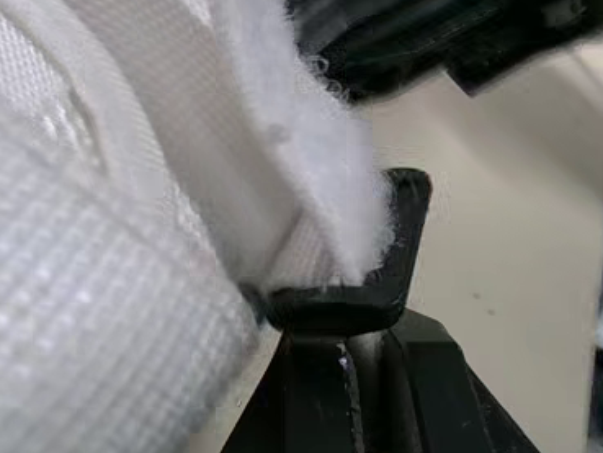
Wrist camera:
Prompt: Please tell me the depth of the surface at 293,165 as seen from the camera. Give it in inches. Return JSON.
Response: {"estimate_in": 2.7}

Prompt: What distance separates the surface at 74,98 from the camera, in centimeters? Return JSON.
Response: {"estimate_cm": 6.1}

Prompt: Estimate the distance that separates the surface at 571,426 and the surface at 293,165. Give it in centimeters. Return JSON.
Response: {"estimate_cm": 15.7}

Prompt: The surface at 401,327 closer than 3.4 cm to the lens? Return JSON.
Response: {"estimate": false}

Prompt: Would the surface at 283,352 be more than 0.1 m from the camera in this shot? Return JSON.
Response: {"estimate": false}

